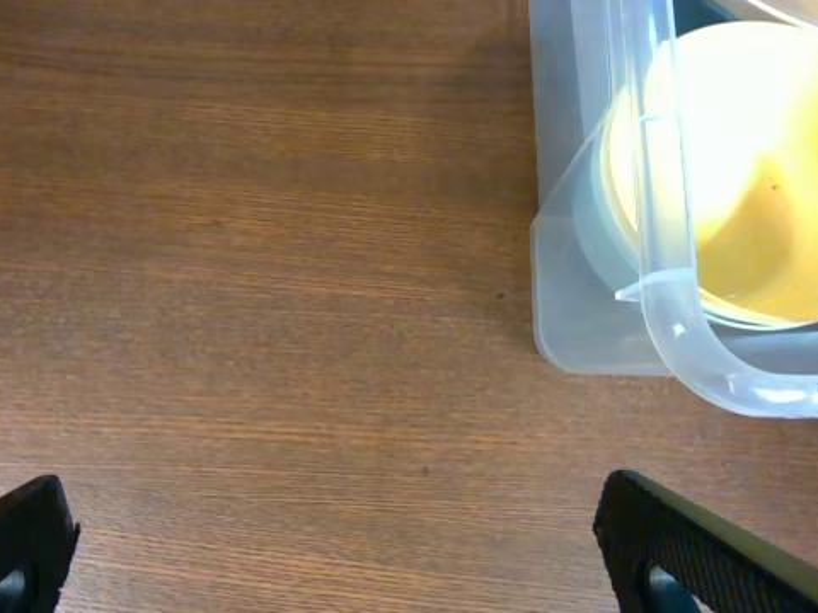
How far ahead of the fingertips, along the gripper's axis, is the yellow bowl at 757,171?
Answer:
Roughly 7.1in.
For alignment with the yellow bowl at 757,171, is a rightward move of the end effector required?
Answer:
Yes.
